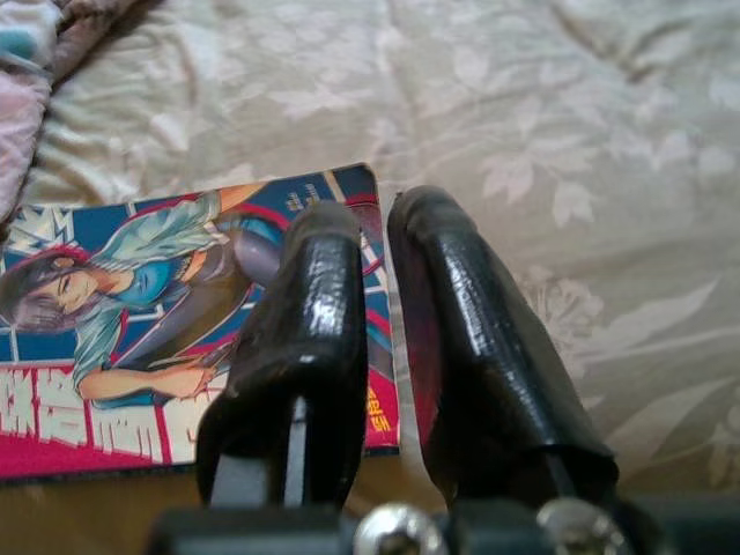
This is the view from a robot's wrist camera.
Depth estimate for the point at 228,231, please. Measure in millimetres. Answer: 251
i need the depth for the point at 145,498
Measure in millimetres. Answer: 197
distance camera the point at 451,266
Measure in millimetres. Answer: 71
I want the one farther from the camera, the point at 502,20 or the point at 108,162. Answer: point at 502,20
I'd like to know which is nearer the camera: the point at 695,322 or the point at 531,58. Answer: point at 695,322
I need the actual distance from the point at 531,58 to the point at 451,266, not the on-screen one. Measure in millimetres. Answer: 320
